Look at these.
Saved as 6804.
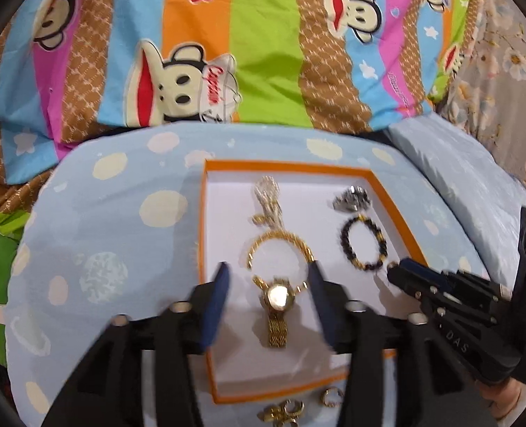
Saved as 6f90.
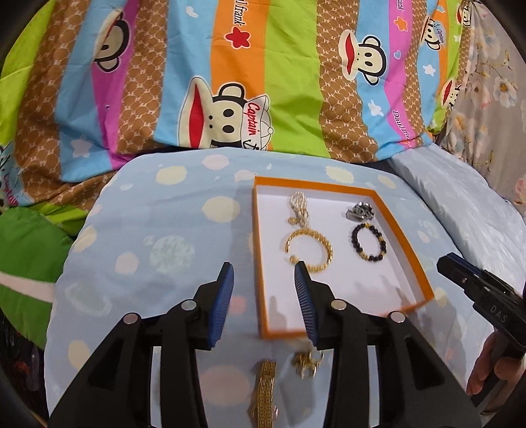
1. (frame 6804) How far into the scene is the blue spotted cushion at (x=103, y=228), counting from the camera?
16.7 centimetres
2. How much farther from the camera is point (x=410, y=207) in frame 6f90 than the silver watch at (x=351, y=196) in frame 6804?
10.6 centimetres
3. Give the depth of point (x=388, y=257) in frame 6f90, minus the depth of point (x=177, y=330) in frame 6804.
17.6 centimetres
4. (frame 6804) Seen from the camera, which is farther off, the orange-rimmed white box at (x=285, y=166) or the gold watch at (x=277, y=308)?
the orange-rimmed white box
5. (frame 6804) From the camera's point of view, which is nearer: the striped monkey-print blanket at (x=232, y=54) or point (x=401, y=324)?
point (x=401, y=324)
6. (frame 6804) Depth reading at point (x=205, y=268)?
15.8 centimetres
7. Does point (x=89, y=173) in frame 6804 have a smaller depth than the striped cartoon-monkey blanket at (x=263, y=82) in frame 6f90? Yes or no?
yes
